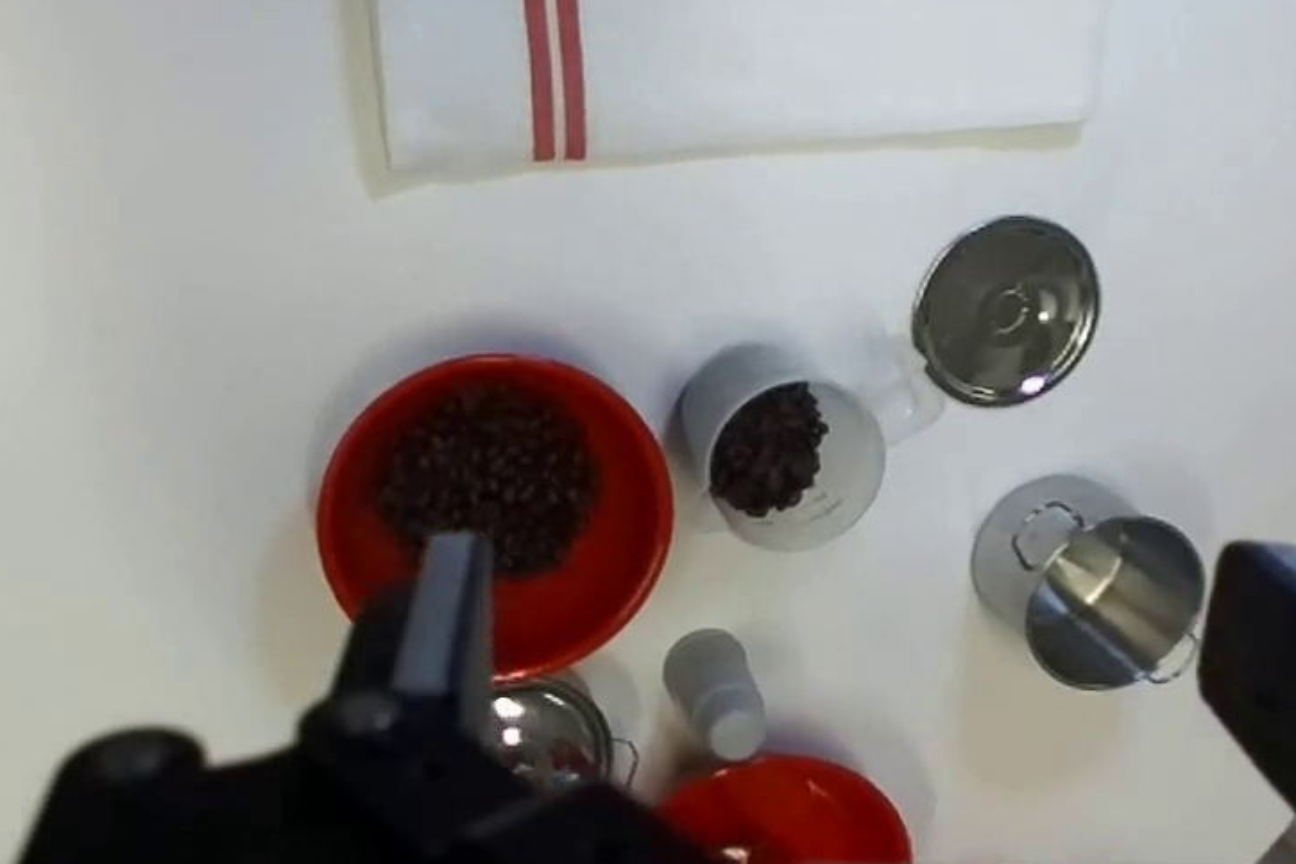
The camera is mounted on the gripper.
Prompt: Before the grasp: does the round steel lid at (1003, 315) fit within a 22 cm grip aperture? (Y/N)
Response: Y

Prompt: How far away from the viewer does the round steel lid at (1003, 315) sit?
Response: I'd estimate 64.4 cm.

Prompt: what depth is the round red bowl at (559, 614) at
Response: It's about 63.2 cm away.

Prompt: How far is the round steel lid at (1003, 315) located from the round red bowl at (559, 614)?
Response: It's about 26.2 cm.

